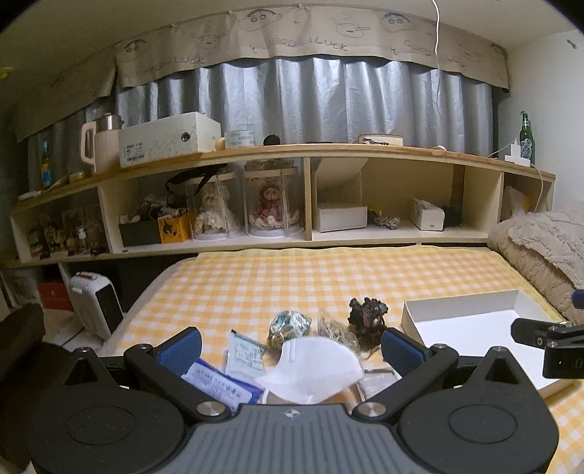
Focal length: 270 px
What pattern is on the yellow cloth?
Checked, like gingham

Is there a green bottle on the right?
Yes, there is

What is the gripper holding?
Nothing

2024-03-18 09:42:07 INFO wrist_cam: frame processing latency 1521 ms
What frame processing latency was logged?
The logged frame processing latency was 1521 ms.

Tell me: the spot located at (x=97, y=302) or the small sachet located at (x=246, y=352), which is nearer the camera?
the small sachet

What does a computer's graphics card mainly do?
Renders images for display

